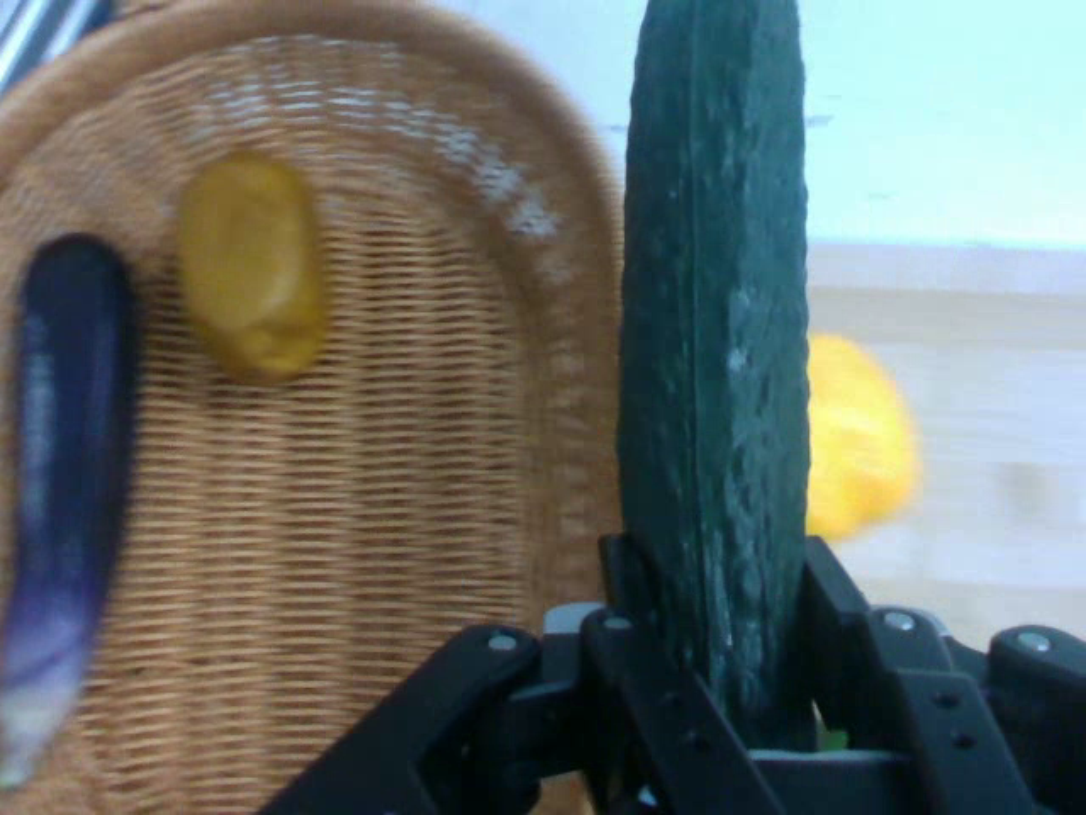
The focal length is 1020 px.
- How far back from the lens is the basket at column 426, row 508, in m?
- 0.391 m.
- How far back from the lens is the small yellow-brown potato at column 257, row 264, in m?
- 0.364 m.
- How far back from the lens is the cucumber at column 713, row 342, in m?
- 0.153 m.
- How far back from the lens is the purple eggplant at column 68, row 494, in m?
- 0.361 m.
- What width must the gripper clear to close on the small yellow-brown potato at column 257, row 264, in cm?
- 5.2 cm.
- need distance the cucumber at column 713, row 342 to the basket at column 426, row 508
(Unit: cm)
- 25.3 cm.
